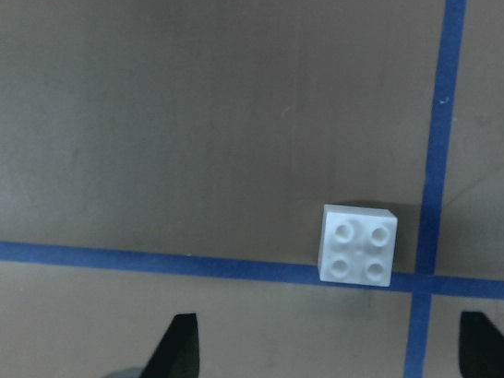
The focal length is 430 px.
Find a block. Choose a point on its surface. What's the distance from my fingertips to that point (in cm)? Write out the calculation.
Where the fingertips would meet: at (330, 318), depth ≈ 16.0 cm
Block: at (357, 242), depth ≈ 19.3 cm
Ahead = object depth − fingertip depth = 19.3 − 16.0 = 3.3 cm
Right of the fingertips ≈ 1.4 cm
Down from the fingertips ≈ -2.3 cm
Total distance = √(ahead² + right² + down²) = √(3.3² + 1.4² + (-2.3)²) = 4.3 cm
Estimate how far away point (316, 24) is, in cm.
20.1
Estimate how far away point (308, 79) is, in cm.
20.3
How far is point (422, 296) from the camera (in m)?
0.212
